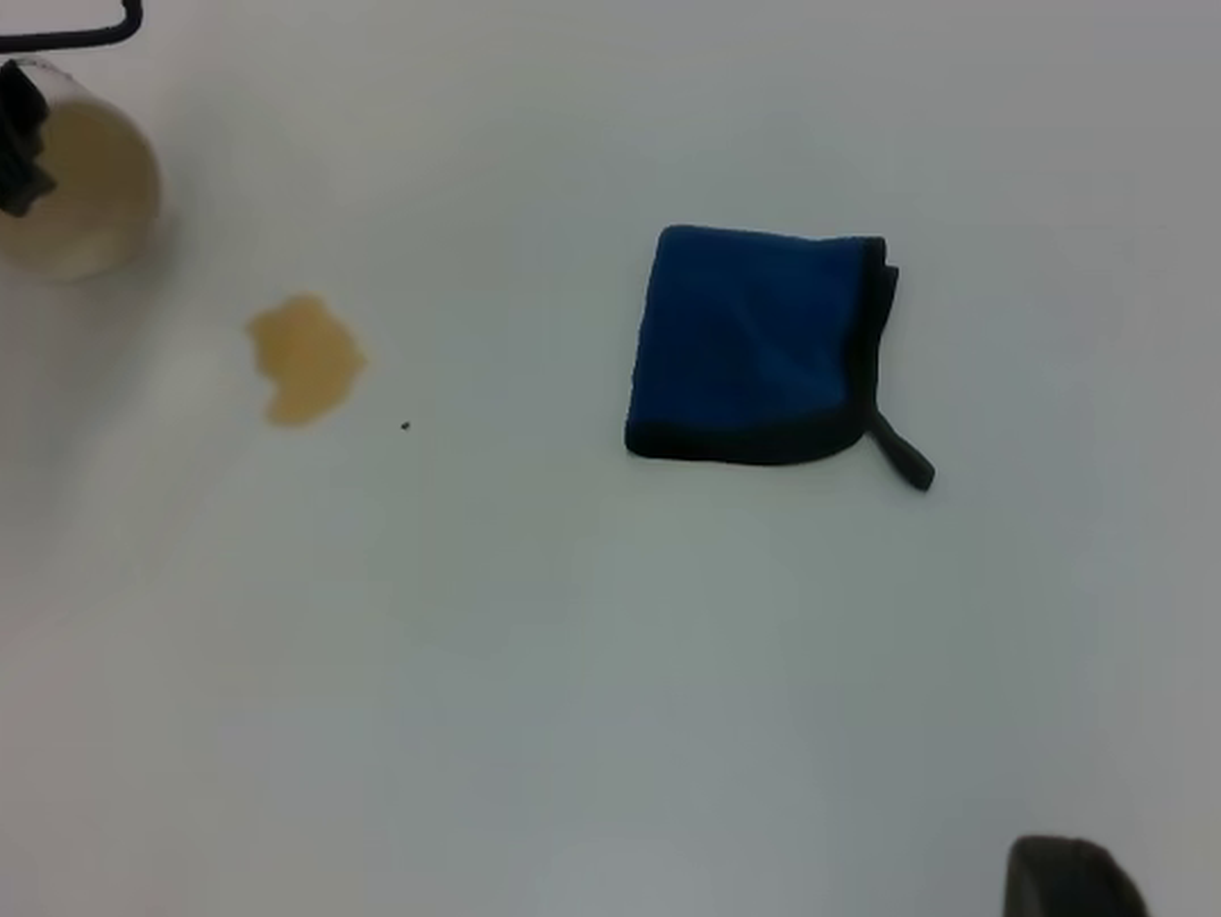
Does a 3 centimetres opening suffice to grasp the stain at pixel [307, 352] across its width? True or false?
False

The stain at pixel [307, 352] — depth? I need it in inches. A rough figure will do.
The stain at pixel [307, 352] sits about 24 inches away.

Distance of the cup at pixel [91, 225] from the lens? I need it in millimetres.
Approximately 618 millimetres.

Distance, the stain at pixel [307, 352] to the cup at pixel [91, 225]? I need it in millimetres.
About 110 millimetres, straight-line.

